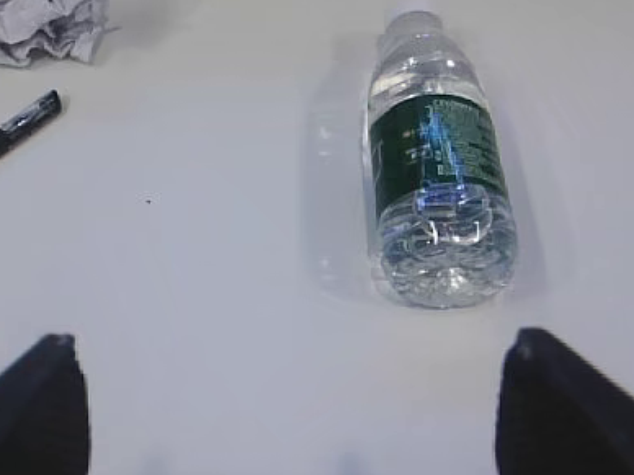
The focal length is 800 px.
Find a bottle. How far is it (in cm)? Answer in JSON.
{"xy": [446, 242], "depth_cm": 33.7}
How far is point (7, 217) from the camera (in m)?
0.418
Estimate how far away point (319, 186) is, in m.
0.419
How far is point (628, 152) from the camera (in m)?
0.420
